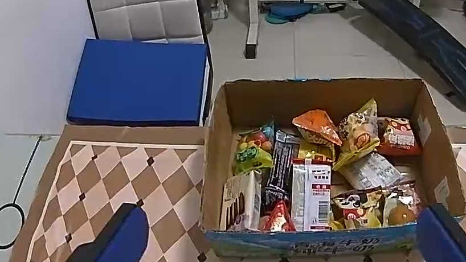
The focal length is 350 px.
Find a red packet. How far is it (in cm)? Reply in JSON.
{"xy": [399, 139], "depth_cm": 53.2}
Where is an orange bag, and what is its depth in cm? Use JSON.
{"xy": [317, 127], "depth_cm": 52.7}
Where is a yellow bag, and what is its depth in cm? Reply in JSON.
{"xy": [358, 132], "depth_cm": 51.3}
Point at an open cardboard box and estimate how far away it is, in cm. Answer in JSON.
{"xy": [441, 152], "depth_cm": 46.9}
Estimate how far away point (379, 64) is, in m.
1.862
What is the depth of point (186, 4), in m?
1.076
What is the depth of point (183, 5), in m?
1.079
